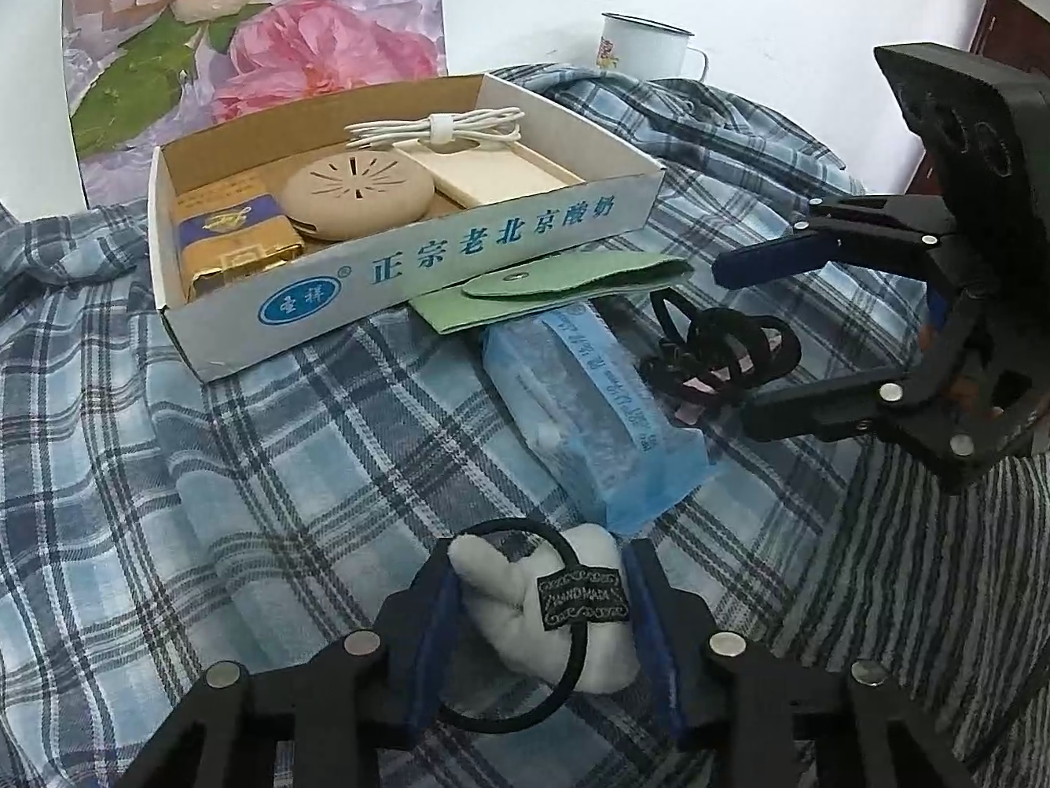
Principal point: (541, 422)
Relative to the camera, what is the 3D location of the green pouch? Give three values in inches along the axes x right, y down, z forward.
[0.1, -1.8, 6.0]
How many inches is the white enamel mug from the camera along each axis? The axes are x right, y down, z forward; give signed x, y, z.
[4.2, -15.8, 15.3]
What is the 3D position of the blue plastic packet relative to the camera, given as x, y, z in inches with axes x right, y down, z forward?
[0.6, -0.2, 5.2]
What would the coordinates of the round beige disc be in the camera's reference frame (x right, y down, z forward), in inches?
[-3.4, -4.2, 7.8]
